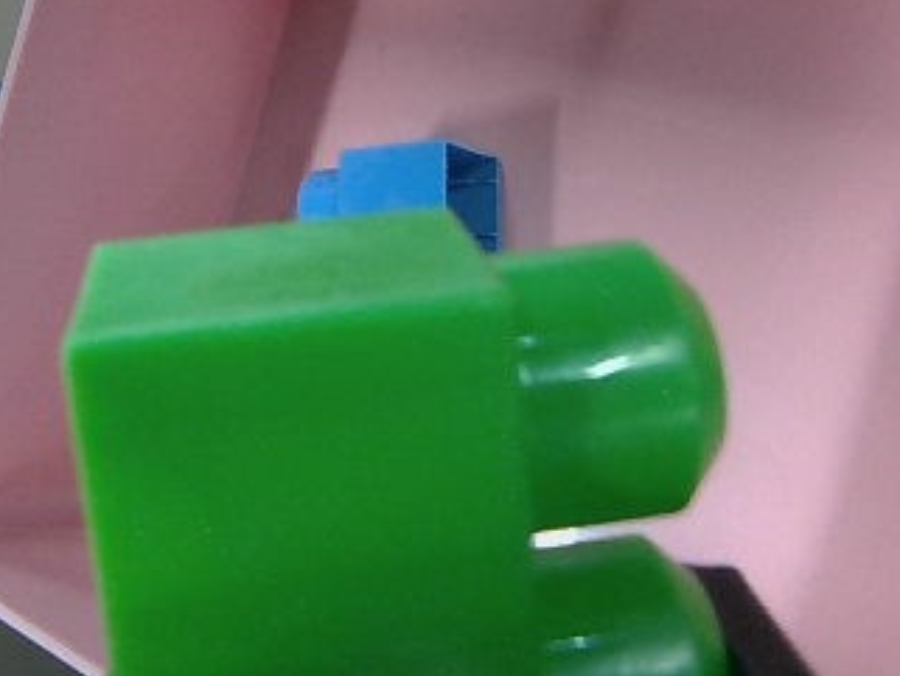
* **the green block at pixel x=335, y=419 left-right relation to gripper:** Left
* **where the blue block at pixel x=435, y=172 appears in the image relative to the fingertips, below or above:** Above
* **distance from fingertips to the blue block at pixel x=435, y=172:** 8 in
